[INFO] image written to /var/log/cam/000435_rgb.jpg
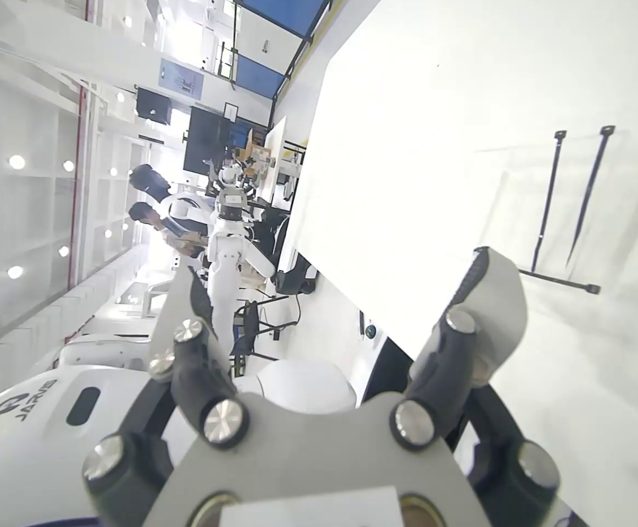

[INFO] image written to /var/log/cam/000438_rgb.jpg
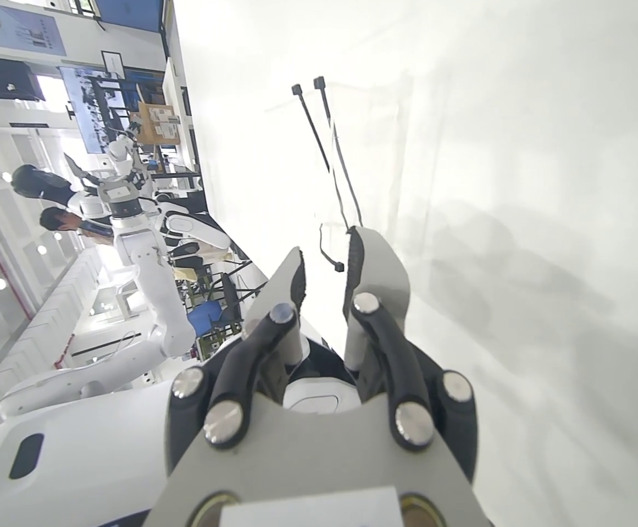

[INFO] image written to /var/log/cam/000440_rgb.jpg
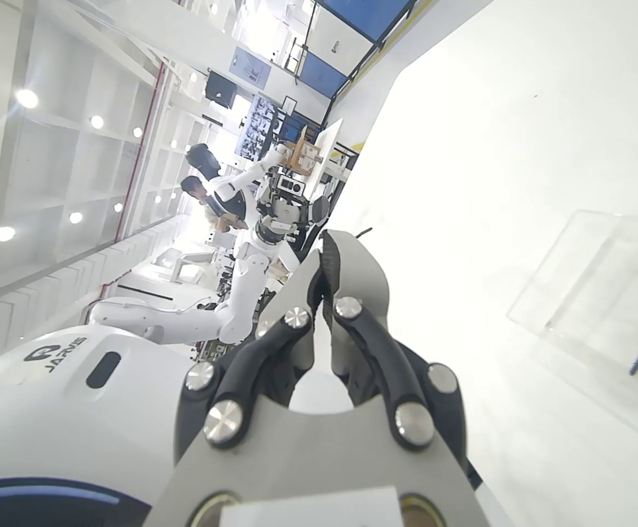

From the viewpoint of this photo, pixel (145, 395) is 42.1 cm away.
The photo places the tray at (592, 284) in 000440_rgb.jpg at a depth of 17.0 cm.
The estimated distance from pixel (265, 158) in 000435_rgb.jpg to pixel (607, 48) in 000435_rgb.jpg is 211.3 cm.
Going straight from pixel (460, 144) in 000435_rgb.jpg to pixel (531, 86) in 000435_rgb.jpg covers 7.5 cm.
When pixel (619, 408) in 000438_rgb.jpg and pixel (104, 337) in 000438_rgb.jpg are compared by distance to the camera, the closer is pixel (619, 408) in 000438_rgb.jpg.
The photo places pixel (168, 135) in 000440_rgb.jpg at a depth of 471.0 cm.
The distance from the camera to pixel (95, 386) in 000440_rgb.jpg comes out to 39.2 cm.
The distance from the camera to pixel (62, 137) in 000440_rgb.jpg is 313.5 cm.
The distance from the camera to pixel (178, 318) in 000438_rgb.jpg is 76.6 cm.
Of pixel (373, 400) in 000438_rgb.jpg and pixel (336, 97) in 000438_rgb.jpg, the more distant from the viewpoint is pixel (336, 97) in 000438_rgb.jpg.
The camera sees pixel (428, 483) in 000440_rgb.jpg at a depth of 5.1 cm.
